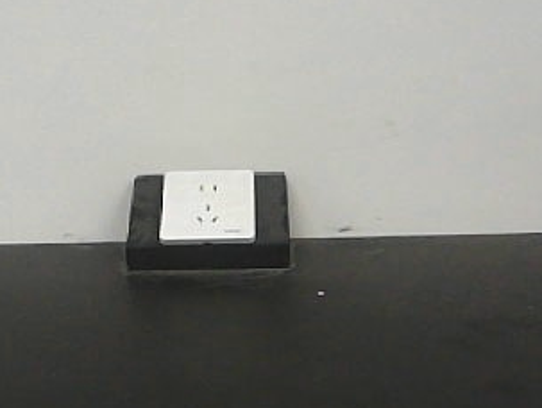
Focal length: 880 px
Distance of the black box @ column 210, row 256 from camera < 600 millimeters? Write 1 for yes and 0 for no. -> 0
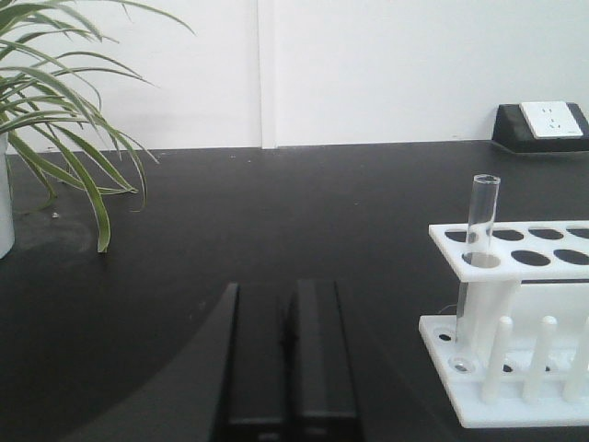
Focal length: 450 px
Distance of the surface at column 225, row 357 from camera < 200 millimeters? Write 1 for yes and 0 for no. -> 1
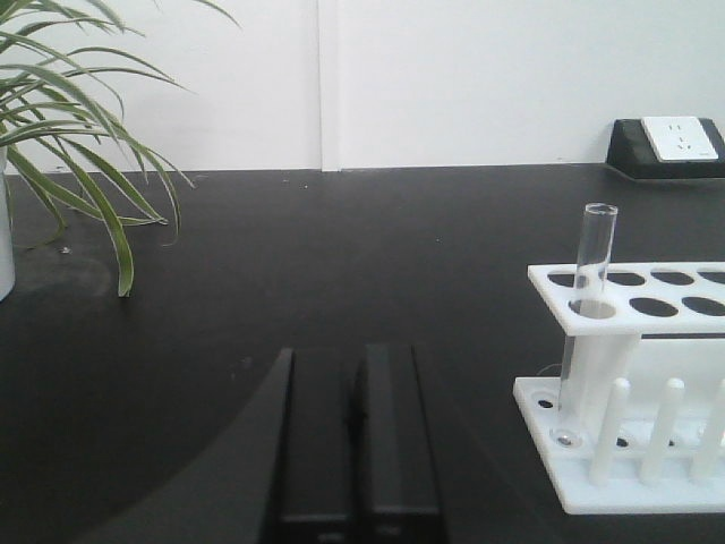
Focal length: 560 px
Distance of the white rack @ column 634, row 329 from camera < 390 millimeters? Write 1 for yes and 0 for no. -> 1
